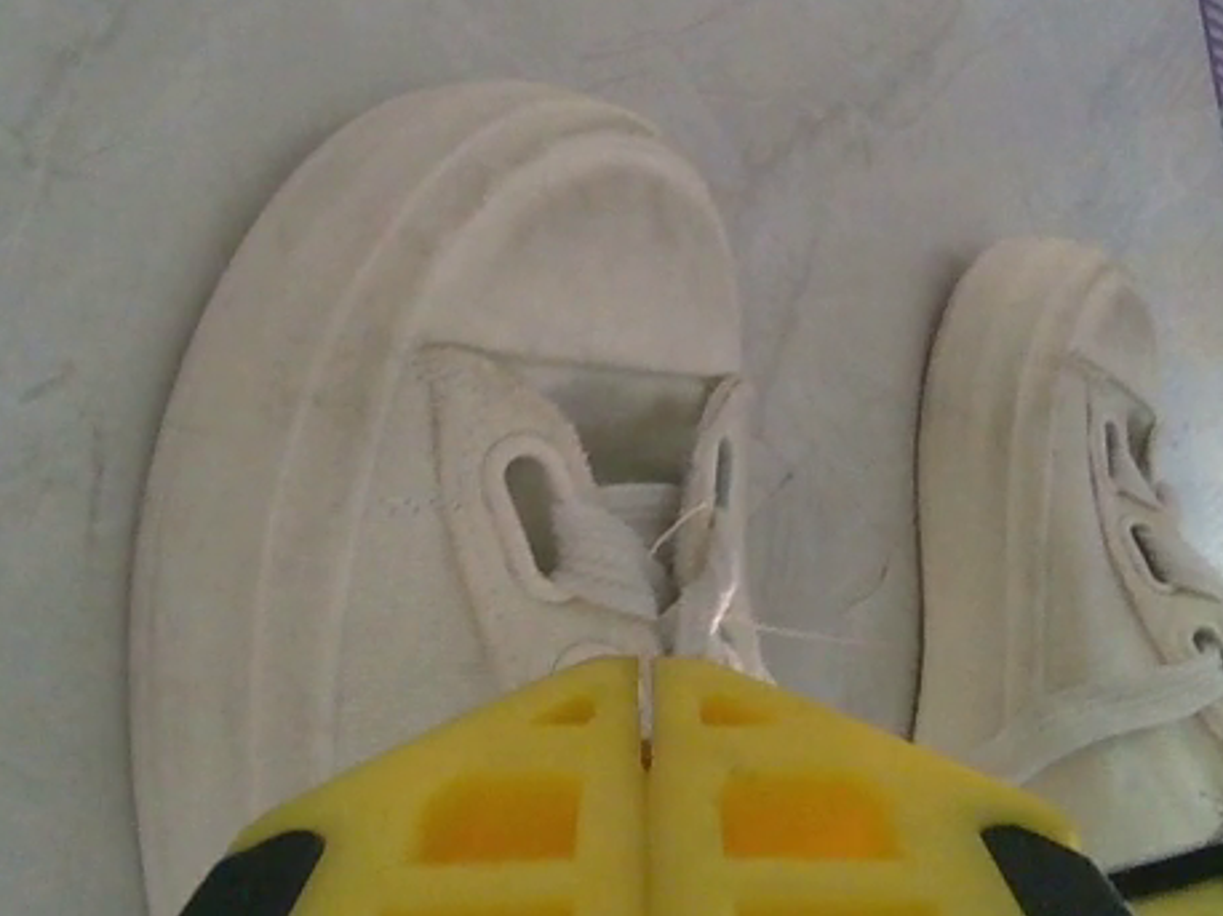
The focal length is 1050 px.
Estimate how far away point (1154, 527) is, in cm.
30.7
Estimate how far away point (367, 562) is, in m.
0.139
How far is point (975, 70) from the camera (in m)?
0.380
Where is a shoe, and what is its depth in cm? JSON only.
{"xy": [449, 466], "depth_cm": 14.5}
